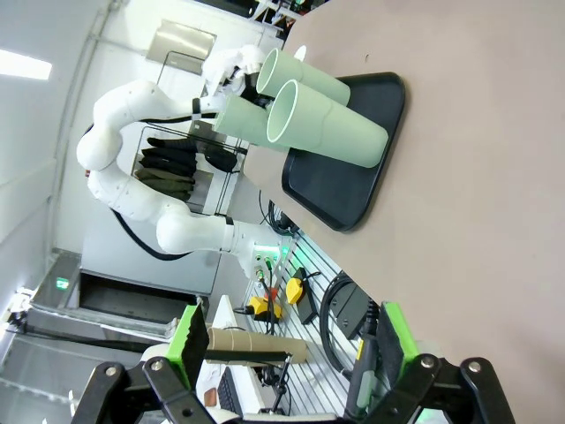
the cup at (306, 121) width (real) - 7.2 cm
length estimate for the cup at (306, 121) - 16.9 cm
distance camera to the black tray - 54.9 cm
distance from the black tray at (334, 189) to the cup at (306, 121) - 19.6 cm
